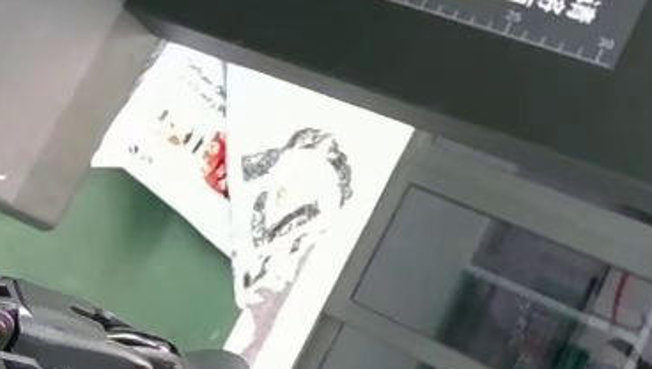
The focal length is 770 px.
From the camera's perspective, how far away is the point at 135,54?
0.545 m

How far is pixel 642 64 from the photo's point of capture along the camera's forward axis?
39.2cm

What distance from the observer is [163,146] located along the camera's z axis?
0.589m

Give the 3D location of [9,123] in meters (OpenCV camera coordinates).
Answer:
(-0.196, -0.037, 0.473)

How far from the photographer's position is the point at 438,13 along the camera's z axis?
0.442m

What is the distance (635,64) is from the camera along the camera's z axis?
0.394 meters

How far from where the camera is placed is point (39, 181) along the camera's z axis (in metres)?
0.508

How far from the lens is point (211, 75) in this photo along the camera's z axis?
23.96 inches

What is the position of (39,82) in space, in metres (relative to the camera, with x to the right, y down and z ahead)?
(-0.180, -0.064, 0.483)

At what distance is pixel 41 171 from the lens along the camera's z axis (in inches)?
19.95

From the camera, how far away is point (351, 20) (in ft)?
1.513

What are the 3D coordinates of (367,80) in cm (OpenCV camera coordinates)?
(2.4, -5.9, 44.7)
